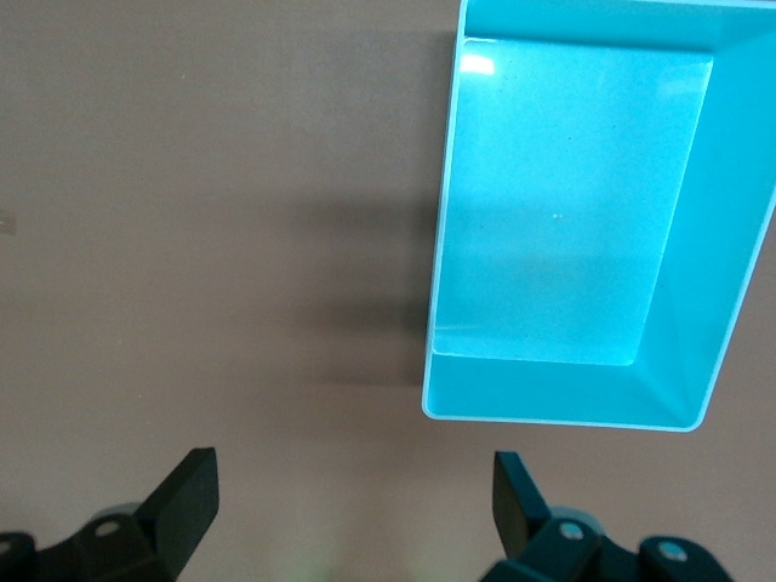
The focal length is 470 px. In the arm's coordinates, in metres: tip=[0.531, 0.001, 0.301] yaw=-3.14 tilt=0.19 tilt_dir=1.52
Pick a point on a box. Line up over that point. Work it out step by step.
Box: pixel (549, 401)
Where the gripper would land: (379, 261)
Gap right in the image: about 0.152 m
Gap up in the image: about -0.113 m
Image right, in the arm's axes = (cos(yaw), sin(yaw)) = (cos(-3.14), sin(-3.14)) = (-1.000, -0.002)
Image up, in the arm's axes = (-sin(yaw), cos(yaw)) = (0.002, -1.000)
Move = gap right * image right + gap up * image up = 0.152 * (-1.000, -0.002) + (-0.113) * (0.002, -1.000) = (-0.152, 0.113) m
Target = tip + move = (0.531, 0.001) + (-0.152, 0.113) = (0.379, 0.114) m
Length of the move = sqrt((-0.152)^2 + 0.113^2) = 0.189 m
Lined up before the move (within 0.02 m)? 0.189 >= 0.02, so no
